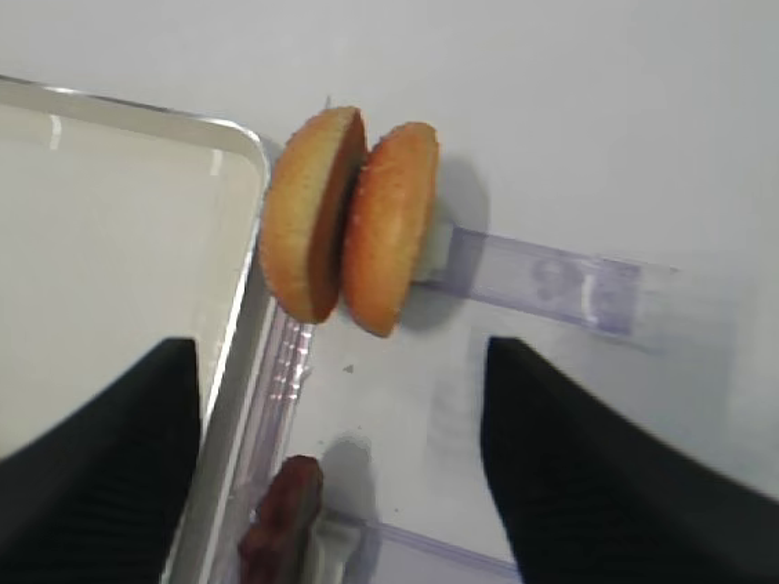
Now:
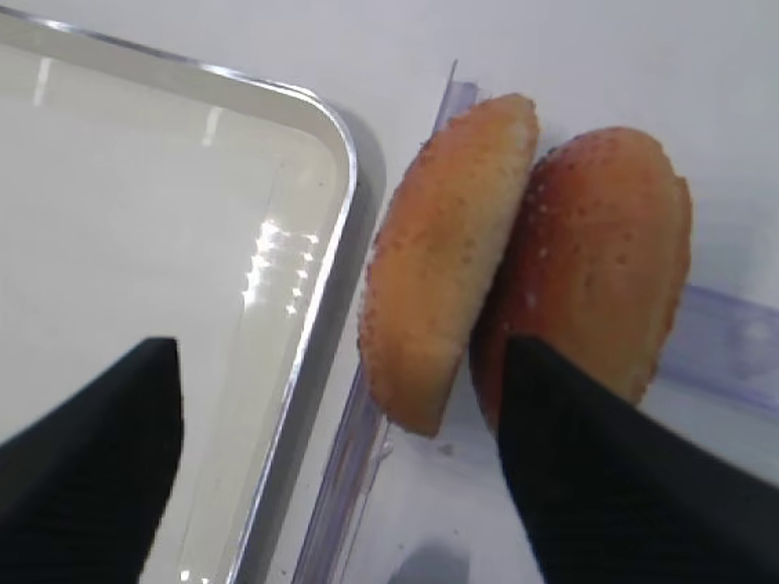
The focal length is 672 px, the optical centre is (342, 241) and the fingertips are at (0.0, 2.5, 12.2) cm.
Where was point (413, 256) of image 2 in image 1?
[279, 190]
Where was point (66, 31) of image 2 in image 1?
[73, 93]
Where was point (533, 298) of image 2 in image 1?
[357, 218]
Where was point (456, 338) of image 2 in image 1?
[304, 233]
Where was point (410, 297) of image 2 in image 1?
[277, 213]
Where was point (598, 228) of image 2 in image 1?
[387, 171]
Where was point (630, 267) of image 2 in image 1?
[402, 189]
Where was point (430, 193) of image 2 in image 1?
[288, 156]
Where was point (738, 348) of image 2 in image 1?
[541, 279]
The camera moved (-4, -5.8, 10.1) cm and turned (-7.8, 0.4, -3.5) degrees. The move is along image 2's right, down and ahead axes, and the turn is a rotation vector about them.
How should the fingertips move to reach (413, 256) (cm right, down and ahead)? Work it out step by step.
Match in image 1: (279, 190)
Lens distortion: small
Corrected for the turn = (279, 190) rotated by (7.8, -0.4, 3.5) degrees = (279, 92)
Shift in y = 92 - 256 = -164 px
Pixels from centre = 92 - 241 = -149 px
Depth = (focal length * move down - pixels from centre * move ahead) / shift = (672 * (-5.8) - (-149) * 10.1) / (-164) = (-3897.6 - (-1504.9)) / (-164) = -2392.7 / (-164) = 14.6 cm
Right of the camera = (x - centre x) * depth / focal length = (413 - 342) * 14.6 / 672 = 1.5 cm
Down from the camera = (y - centre y) * depth / focal length = (256 - 241) * 14.6 / 672 = 0.3 cm
Offset = (right, down, depth) - fingertips = (1.5, 0.3, 14.6) - (0.0, 2.5, 12.2) = (1.5, -2.2, 2.4) cm
Would the fingertips close on that exact spot? no
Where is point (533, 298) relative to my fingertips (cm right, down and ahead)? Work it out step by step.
Match in image 1: (357, 218)
Lens distortion: small
Corrected for the turn = (357, 218) rotated by (7.8, -0.4, 3.5) degrees = (357, 126)
Shift in x = 357 - 533 = -176 px
Pixels from centre = 357 - 342 = 15 px
Depth = (focal length * move right - pixels from centre * move ahead) / shift = (672 * (-4) - 15 * 10.1) / (-176) = (-2688 - 151.5) / (-176) = -2839.5 / (-176) = 16.1 cm
Right of the camera = (x - centre x) * depth / focal length = (533 - 342) * 16.1 / 672 = 4.6 cm
Down from the camera = (y - centre y) * depth / focal length = (298 - 241) * 16.1 / 672 = 1.4 cm
Offset = (right, down, depth) - fingertips = (4.6, 1.4, 16.1) - (0.0, 2.5, 12.2) = (4.6, -1.1, 3.9) cm
Would the fingertips close on that exact spot? no
